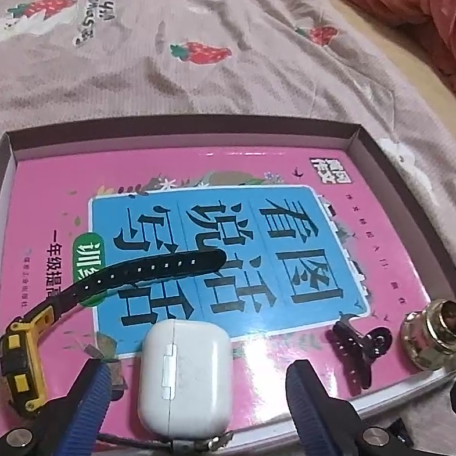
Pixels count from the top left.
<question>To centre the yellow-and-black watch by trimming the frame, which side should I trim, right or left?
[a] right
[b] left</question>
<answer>[a]</answer>
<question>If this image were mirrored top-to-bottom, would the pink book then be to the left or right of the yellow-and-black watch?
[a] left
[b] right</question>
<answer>[b]</answer>
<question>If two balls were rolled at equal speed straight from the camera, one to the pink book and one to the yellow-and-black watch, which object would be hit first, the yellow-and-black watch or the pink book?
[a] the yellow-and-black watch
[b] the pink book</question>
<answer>[a]</answer>
